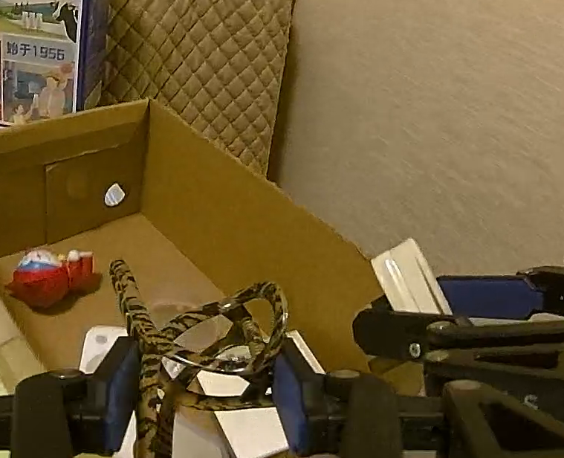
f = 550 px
**Which lies at a shorter distance from the camera: the surface at 17,248 or the surface at 429,355?**
The surface at 429,355

**What's the depth of the open cardboard box seen at 260,217 in this frame? Round it.**
Roughly 43 cm

**From this vantage point, how far off is the surface at 235,285? Round it.**
Roughly 48 cm

**Looking at this photo, is the surface at 316,114 or the surface at 231,27 farther from where the picture was taken?**
The surface at 316,114

**How far away from the viewer does the surface at 390,183 sit? Round it.**
Roughly 92 cm

